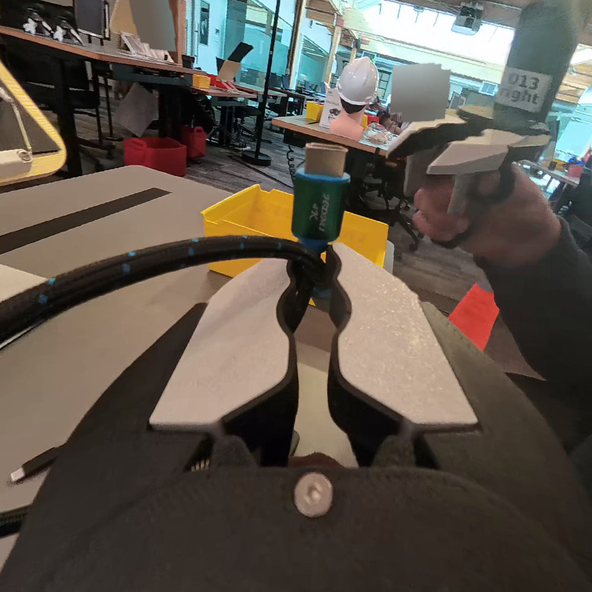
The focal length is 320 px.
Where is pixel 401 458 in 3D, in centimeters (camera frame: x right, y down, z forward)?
(1.9, 2.9, 5.8)

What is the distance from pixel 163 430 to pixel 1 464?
1.022 feet

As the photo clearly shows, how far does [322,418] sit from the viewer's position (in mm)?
359

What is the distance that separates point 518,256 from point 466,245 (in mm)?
53

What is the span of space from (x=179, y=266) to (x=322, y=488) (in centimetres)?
5.5

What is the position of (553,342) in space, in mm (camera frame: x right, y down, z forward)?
(281, 49, 331)

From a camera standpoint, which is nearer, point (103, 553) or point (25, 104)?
point (103, 553)

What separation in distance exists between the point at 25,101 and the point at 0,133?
0.070m

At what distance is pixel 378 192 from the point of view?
3.575 metres

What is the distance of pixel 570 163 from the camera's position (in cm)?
332.4

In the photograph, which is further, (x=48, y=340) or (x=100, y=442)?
(x=48, y=340)

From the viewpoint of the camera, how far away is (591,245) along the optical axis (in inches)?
76.71

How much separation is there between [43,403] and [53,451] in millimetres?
59

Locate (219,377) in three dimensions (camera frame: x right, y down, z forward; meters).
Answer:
(-0.017, 0.018, 0.075)

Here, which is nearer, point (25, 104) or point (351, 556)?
point (351, 556)

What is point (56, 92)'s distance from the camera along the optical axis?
2094 millimetres

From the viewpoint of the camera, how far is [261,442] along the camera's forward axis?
0.251ft

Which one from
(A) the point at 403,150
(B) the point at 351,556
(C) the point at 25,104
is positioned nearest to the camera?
(B) the point at 351,556

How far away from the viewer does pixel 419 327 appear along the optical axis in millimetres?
84

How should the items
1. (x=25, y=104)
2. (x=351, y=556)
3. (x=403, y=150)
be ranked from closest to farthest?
(x=351, y=556) < (x=403, y=150) < (x=25, y=104)

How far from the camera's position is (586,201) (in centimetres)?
206.0

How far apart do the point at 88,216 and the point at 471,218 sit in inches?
25.82

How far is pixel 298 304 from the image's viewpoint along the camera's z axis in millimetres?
121
